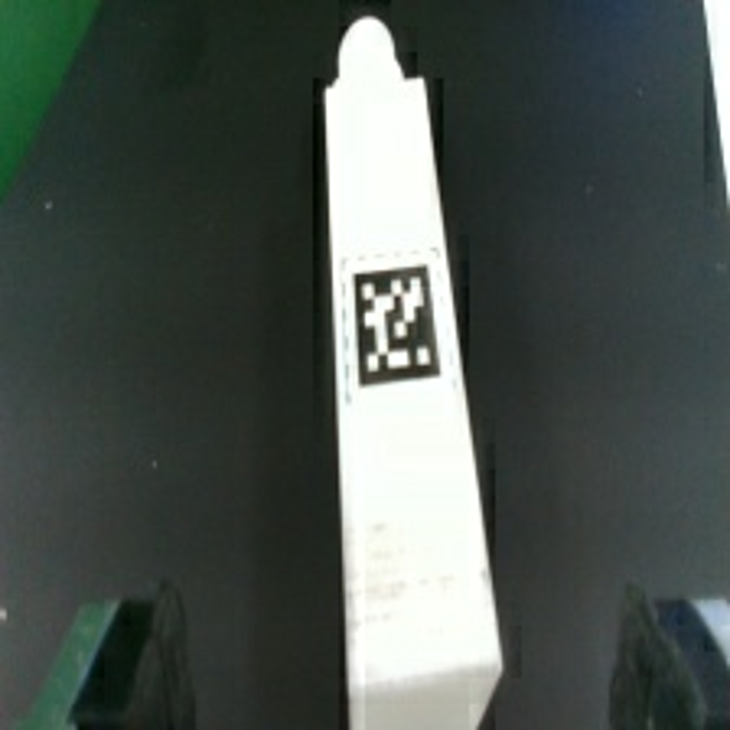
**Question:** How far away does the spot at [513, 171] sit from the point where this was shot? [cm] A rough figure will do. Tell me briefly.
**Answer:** I'd estimate 19 centimeters.

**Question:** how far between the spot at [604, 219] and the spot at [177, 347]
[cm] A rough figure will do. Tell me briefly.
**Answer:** About 14 centimeters, straight-line.

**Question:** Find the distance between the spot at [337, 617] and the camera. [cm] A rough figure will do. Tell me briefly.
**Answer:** Roughly 13 centimeters from the viewpoint.

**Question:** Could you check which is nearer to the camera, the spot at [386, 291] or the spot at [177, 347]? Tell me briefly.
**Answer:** The spot at [386, 291], I think.

